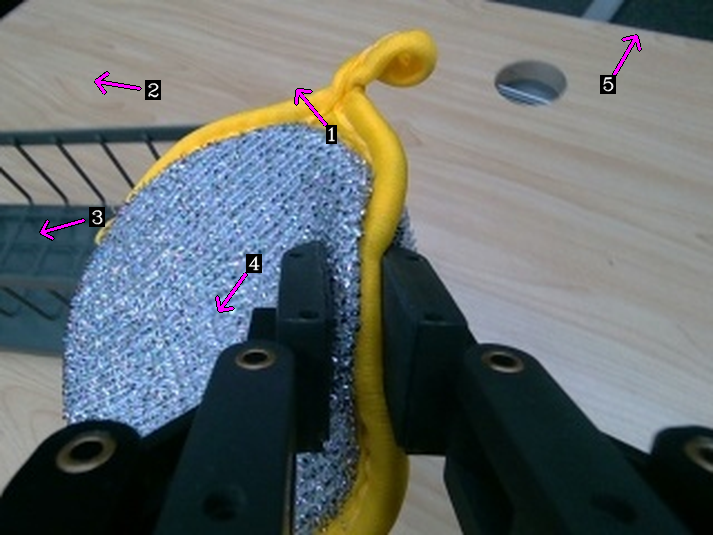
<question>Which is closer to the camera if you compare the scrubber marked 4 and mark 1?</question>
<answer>the scrubber marked 4</answer>
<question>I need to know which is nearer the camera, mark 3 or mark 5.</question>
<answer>mark 3</answer>
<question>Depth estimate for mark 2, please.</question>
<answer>16.8 in</answer>
